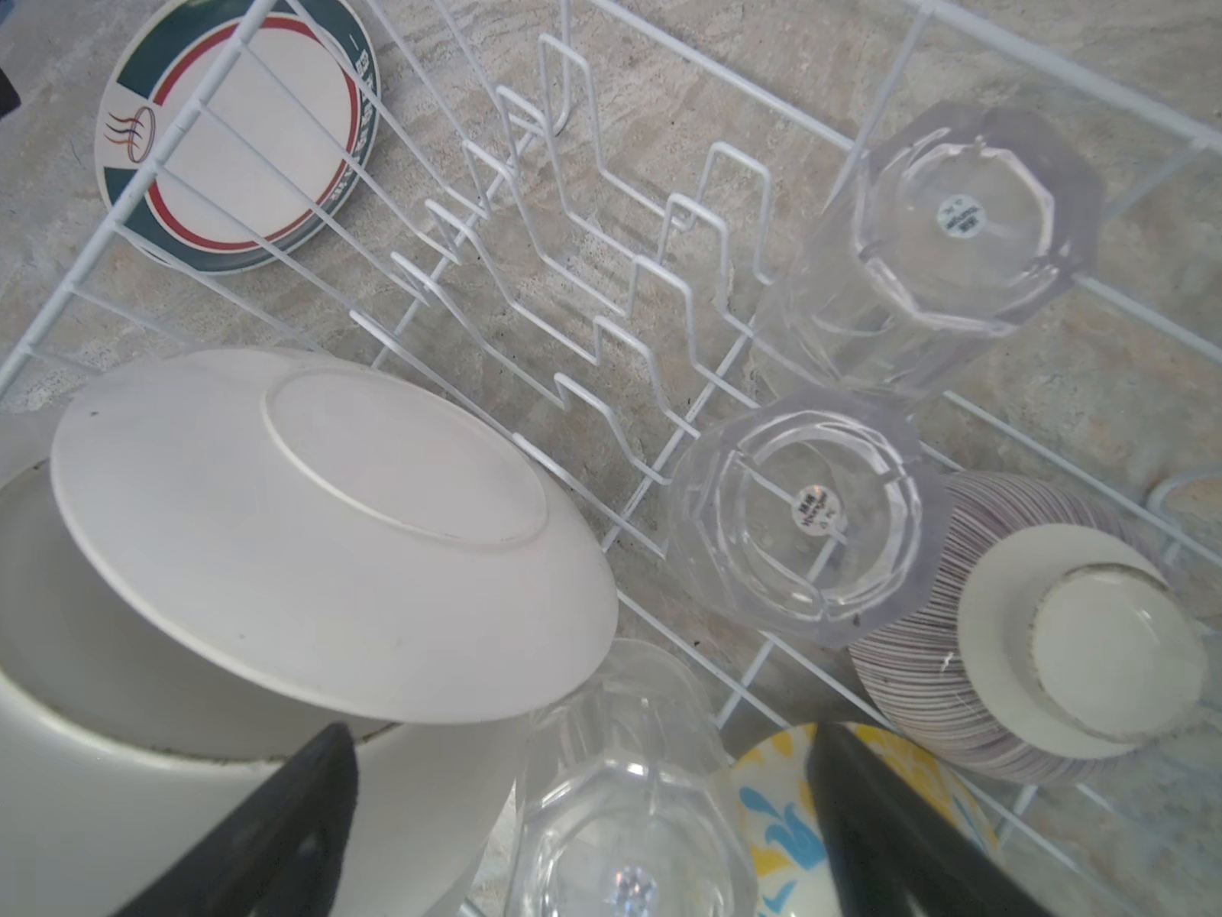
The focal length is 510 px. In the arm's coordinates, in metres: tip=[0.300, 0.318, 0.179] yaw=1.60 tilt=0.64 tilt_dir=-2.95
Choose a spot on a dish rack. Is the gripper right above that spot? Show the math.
Dish rack: at (573, 310)
Spot straight below the gripper: (602, 670)
Gap right in the image ≈ -0.022 m
Gap up in the image ≈ 0.154 m
Image right, in the arm's axes = (cos(yaw), sin(yaw)) = (cos(1.60), sin(1.60)) = (-0.029, 1.000)
Image up, in the arm's axes = (-sin(yaw), cos(yaw)) = (-1.000, -0.029)
Move = gap right · image right + gap up · image up = -0.022 · (-0.029, 1.000) + 0.154 · (-1.000, -0.029) = (-0.153, -0.026) m
Target = tip + move = (0.300, 0.318) + (-0.153, -0.026) = (0.147, 0.292) m
Length of the move = √((-0.153)² + (-0.026)²) = 0.155 m
Lined up (within 0.02 m)? 0.155 ≥ 0.02, so no
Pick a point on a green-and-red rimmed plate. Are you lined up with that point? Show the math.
Green-and-red rimmed plate: at (222, 173)
Spot straight below the gripper: (602, 670)
Gap right in the image ≈ -0.233 m
Gap up in the image ≈ 0.244 m
Image right, in the arm's axes = (cos(yaw), sin(yaw)) = (cos(1.60), sin(1.60)) = (-0.029, 1.000)
Image up, in the arm's axes = (-sin(yaw), cos(yaw)) = (-1.000, -0.029)
Move = gap right · image right + gap up · image up = -0.233 · (-0.029, 1.000) + 0.244 · (-1.000, -0.029) = (-0.237, -0.240) m
Target = tip + move = (0.300, 0.318) + (-0.237, -0.240) = (0.063, 0.078) m
Length of the move = √((-0.237)² + (-0.240)²) = 0.337 m
Lined up (within 0.02 m)? 0.337 ≥ 0.02, so no
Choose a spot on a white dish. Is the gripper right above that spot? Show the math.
White dish: at (304, 513)
Spot straight below the gripper: (602, 670)
Gap right in the image ≈ -0.074 m
Gap up in the image ≈ 0.043 m
Image right, in the arm's axes = (cos(yaw), sin(yaw)) = (cos(1.60), sin(1.60)) = (-0.029, 1.000)
Image up, in the arm's axes = (-sin(yaw), cos(yaw)) = (-1.000, -0.029)
Move = gap right · image right + gap up · image up = -0.074 · (-0.029, 1.000) + 0.043 · (-1.000, -0.029) = (-0.041, -0.075) m
Target = tip + move = (0.300, 0.318) + (-0.041, -0.075) = (0.259, 0.243) m
Length of the move = √((-0.041)² + (-0.075)²) = 0.085 m
Lined up (within 0.02 m)? 0.085 ≥ 0.02, so no
